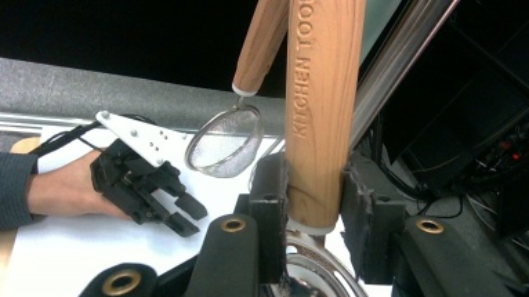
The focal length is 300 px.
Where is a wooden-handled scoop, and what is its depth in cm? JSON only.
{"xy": [326, 22], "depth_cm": 8.2}
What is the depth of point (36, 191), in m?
0.324
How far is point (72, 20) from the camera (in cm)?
101.8
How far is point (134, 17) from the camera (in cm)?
105.7
